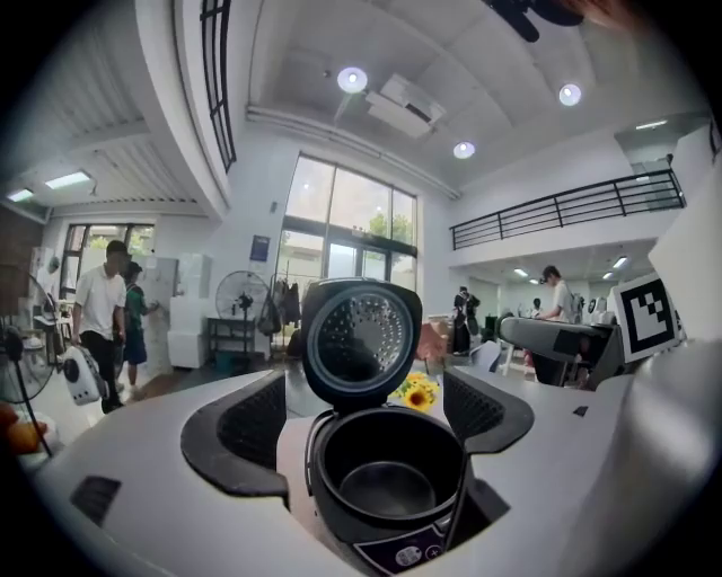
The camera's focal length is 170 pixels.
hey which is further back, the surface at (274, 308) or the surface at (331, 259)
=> the surface at (331, 259)
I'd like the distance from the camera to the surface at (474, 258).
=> 4.28 m
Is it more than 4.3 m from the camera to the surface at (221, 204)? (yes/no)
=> no
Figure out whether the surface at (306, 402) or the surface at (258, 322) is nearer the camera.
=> the surface at (306, 402)
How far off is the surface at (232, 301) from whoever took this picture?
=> 2.33 m
